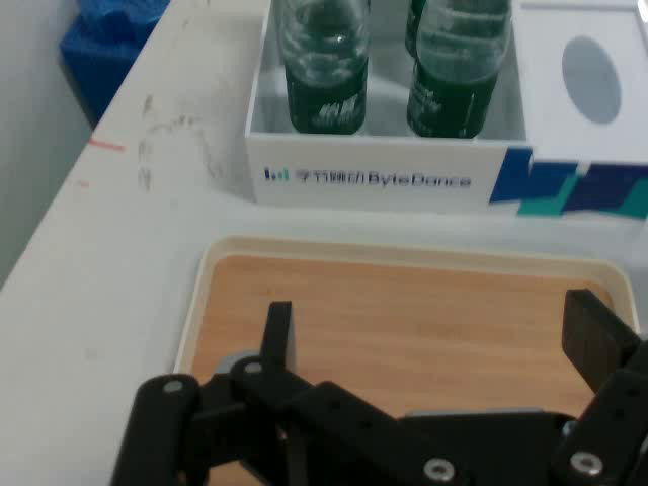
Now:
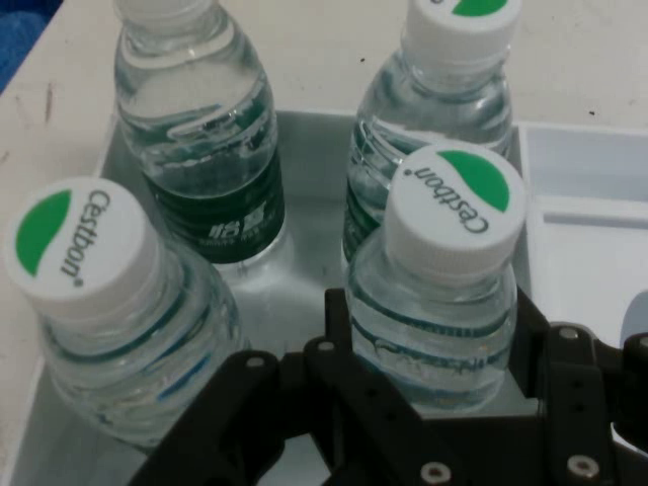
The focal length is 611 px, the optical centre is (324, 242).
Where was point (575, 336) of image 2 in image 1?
out of view
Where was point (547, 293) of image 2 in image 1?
[523, 39]
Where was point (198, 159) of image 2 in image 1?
out of view
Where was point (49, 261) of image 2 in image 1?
out of view
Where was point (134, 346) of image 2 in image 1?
out of view
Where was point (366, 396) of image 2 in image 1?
on the gripper
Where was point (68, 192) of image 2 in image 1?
out of view
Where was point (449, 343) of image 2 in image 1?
out of view
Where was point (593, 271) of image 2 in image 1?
[549, 30]
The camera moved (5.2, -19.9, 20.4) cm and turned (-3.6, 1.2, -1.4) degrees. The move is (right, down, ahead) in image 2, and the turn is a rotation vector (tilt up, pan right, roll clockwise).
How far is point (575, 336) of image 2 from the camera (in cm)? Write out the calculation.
Match in image 1: out of view, so can't triangulate
Estimated depth ≈ 14.9 cm
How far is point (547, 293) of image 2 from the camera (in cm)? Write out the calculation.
Match in image 1: (523, 39)
Lens distortion: small
Without the rotation = (523, 39) rotated by (3.6, -1.2, 1.4) degrees = (519, 2)
Disparity in y = 2 − 293 = -291 px
Pixels from centre = 2 − 242 = -240 px
Depth = (focal length × move down − pixels from centre × move ahead) / disparity = (611 × (-19.9) − (-240) × 20.4) / (-291) = (-12158.9 − (-4896)) / (-291) = -7262.9 / (-291) = 25.0 cm
